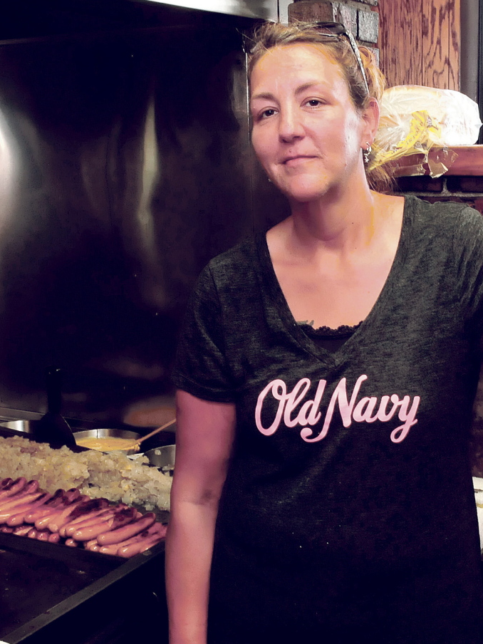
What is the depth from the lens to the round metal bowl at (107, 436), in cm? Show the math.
Opposite edges: (75, 440), (138, 437)
Real size parallel to the image plane ≈ 25.1 cm
Apparent size = √((138 - 75)² + (440 - 437)²) = 63 px
Focal length ≈ 770 px
Distance = focal length · real size / apparent size = 770 · 25.1 / 63 = 306.8 cm
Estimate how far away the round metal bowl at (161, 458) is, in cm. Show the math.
Opposite edges: (144, 454), (175, 454)
Real size parallel to the image plane ≈ 11.2 cm
Apparent size = 175 - 144 = 31 px
Distance = focal length · real size / apparent size = 770 · 11.2 / 31 = 278.2 cm
